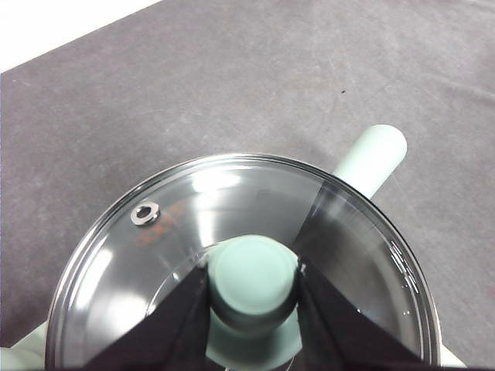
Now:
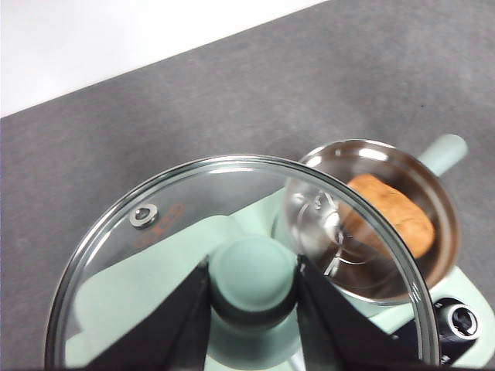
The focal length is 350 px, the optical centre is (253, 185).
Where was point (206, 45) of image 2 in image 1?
[39, 58]
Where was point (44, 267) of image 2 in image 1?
out of view
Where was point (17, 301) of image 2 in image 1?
out of view
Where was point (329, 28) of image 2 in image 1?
[211, 12]
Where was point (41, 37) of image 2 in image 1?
out of view
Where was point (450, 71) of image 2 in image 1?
[371, 42]
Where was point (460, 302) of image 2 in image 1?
out of view
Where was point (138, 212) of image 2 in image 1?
moved
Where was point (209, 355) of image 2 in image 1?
moved
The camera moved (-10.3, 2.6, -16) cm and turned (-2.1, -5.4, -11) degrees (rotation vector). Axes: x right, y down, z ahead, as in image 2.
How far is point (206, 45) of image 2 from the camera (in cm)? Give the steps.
In image 1: (39, 58)
Lens distortion: small
Corrected for the turn = (39, 58) rotated by (2.1, 5.4, 11) degrees = (107, 15)
Disparity in x = 107 - 206 = -99 px
Pixels from centre = 107 - 253 = -146 px
Depth = (focal length * move right - pixels from centre * move ahead) / disparity = (350 * (-10.3) - (-146) * (-16)) / (-99) = (-3605 - 2336) / (-99) = -5941 / (-99) = 60.0 cm
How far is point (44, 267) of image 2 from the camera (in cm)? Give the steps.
In image 1: out of view, so can't triangulate
Estimated depth ≈ 40.3 cm
